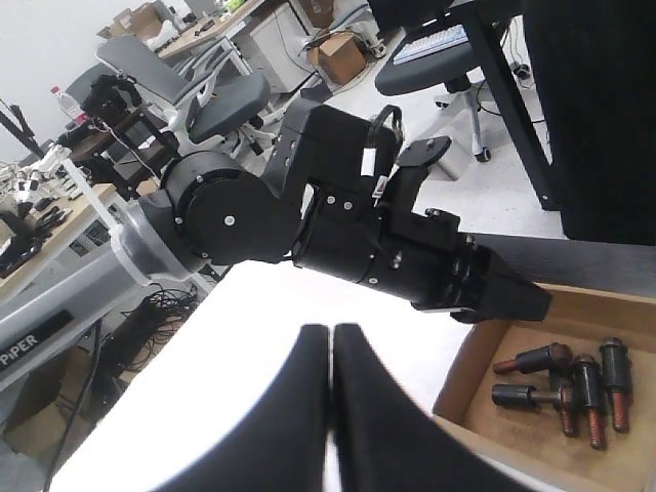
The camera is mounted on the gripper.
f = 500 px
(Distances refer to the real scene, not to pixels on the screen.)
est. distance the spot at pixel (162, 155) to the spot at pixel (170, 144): 0.061m.
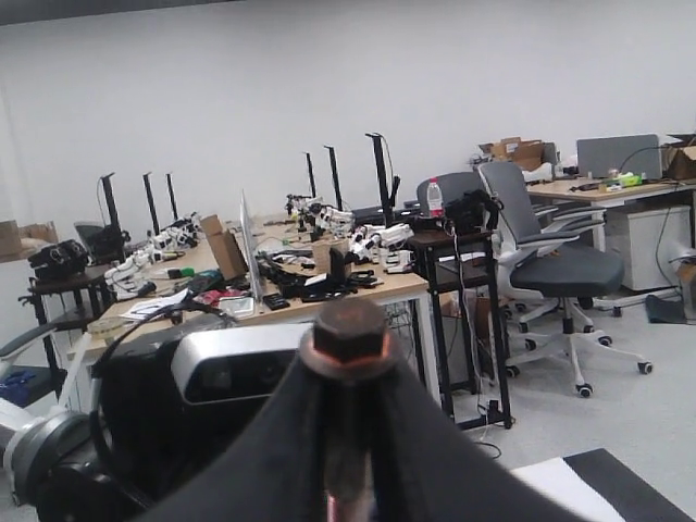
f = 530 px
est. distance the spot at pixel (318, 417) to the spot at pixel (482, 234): 2.151m.
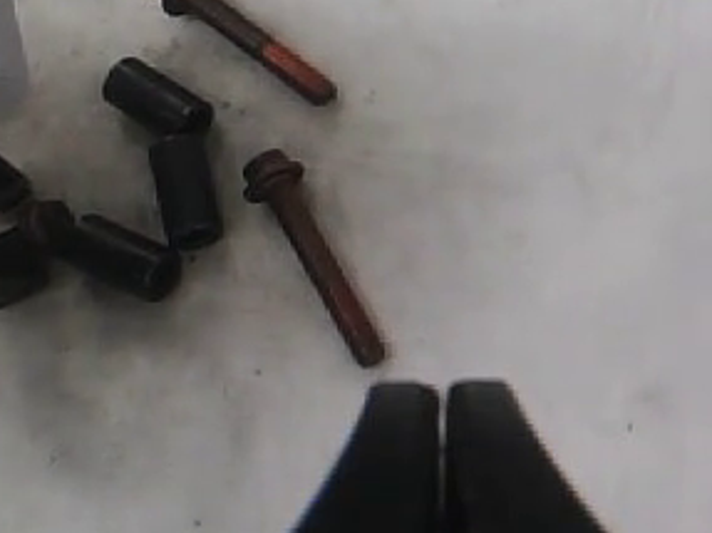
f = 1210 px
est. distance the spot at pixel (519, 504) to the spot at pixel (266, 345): 0.295m.
